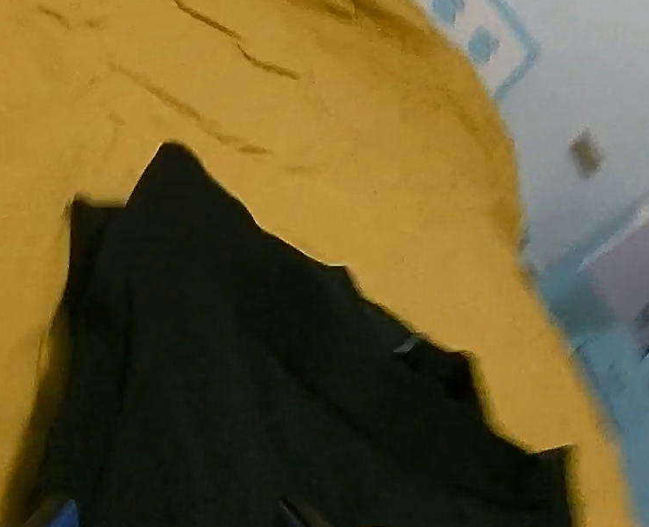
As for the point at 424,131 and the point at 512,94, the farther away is the point at 512,94.
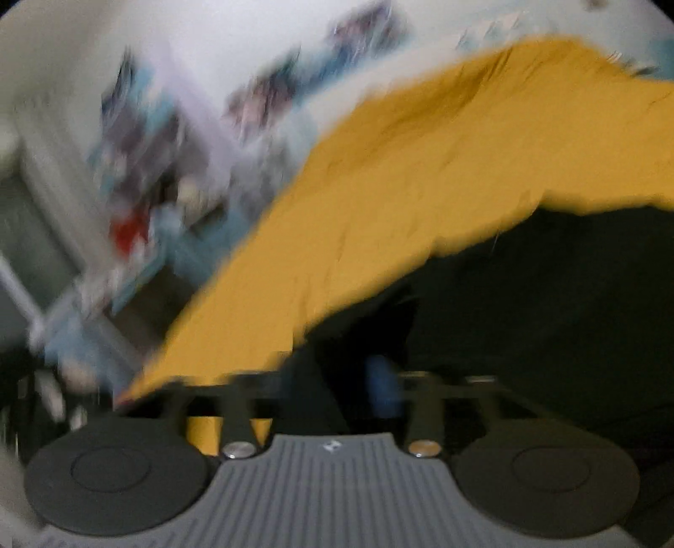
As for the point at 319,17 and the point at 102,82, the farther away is the point at 102,82.
